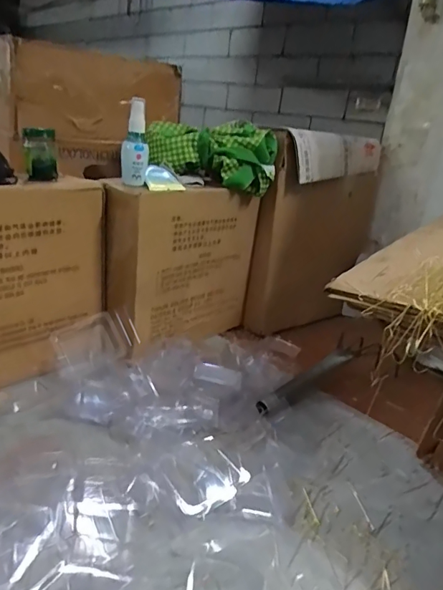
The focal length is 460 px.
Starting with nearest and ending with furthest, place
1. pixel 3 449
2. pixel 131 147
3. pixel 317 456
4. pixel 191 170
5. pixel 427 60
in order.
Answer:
1. pixel 3 449
2. pixel 317 456
3. pixel 131 147
4. pixel 191 170
5. pixel 427 60

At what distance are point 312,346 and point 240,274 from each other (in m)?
0.259

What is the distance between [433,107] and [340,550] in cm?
85.5

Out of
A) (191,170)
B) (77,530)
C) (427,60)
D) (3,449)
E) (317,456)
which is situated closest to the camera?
(77,530)

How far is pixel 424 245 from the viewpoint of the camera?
2.003ft

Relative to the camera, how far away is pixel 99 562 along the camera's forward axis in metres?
0.405

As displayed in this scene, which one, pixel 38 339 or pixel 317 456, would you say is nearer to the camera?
pixel 317 456

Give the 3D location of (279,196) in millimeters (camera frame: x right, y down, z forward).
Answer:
(105, -177, 831)

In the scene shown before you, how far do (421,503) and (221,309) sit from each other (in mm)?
463

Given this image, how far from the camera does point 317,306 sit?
1.017 meters

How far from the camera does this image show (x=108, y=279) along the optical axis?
716 millimetres

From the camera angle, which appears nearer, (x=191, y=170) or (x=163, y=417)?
(x=163, y=417)

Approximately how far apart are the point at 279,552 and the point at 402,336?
0.239m

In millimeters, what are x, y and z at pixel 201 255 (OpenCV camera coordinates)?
(-33, -67, 779)

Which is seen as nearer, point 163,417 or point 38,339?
point 163,417

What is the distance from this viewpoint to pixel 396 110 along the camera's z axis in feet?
3.281

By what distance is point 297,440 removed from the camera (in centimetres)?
59.9

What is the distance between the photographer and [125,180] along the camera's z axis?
684 millimetres

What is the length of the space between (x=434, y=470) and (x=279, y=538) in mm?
245

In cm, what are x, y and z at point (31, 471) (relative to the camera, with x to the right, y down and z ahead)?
(-19.8, 18.4, 48.1)

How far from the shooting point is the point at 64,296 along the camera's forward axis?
2.230 ft

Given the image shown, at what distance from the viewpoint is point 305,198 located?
88.7 cm

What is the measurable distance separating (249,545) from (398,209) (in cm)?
79.0
